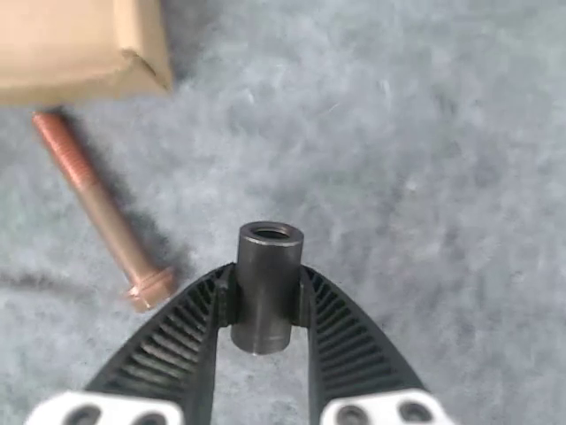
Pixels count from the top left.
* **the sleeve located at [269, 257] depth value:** 4.5 inches
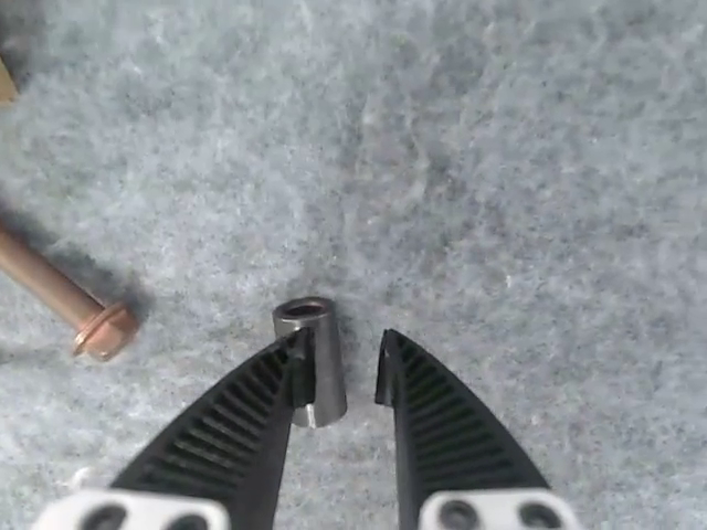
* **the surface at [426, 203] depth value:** 5.6 inches
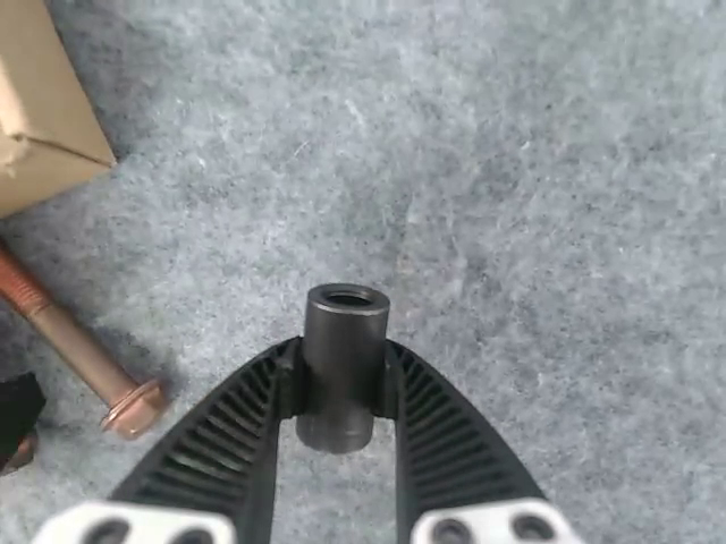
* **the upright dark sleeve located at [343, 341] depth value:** 4.6 inches
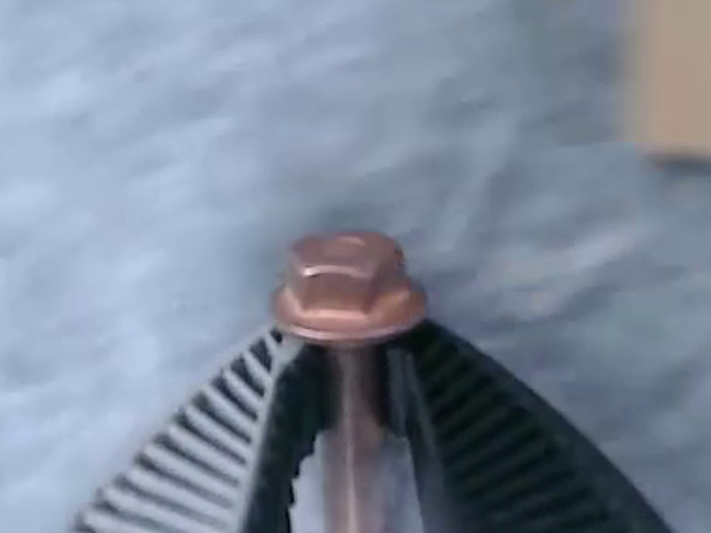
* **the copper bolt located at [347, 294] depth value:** 4.2 inches
